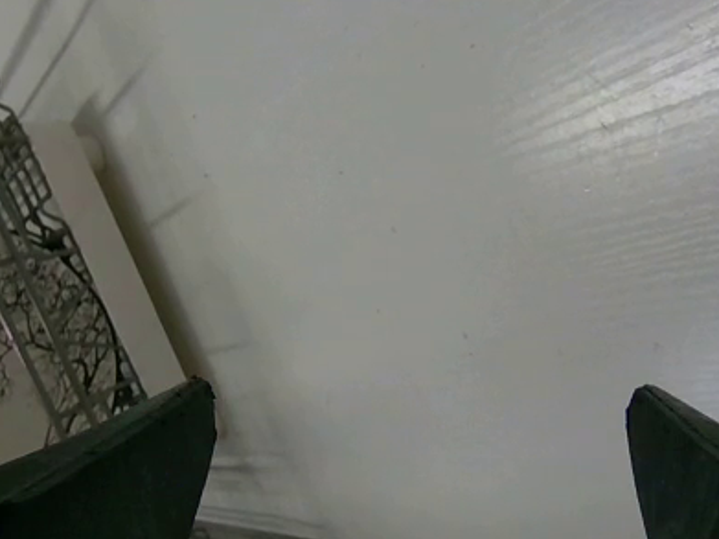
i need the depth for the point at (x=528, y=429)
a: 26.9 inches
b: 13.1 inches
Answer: b
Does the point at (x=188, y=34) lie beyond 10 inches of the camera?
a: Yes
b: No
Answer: a
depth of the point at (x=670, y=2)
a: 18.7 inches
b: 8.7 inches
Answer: b
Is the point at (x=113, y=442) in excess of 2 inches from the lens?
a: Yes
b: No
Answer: a
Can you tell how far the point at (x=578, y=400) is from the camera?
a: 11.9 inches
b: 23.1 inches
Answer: a
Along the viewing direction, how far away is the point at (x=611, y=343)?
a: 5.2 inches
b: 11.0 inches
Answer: b
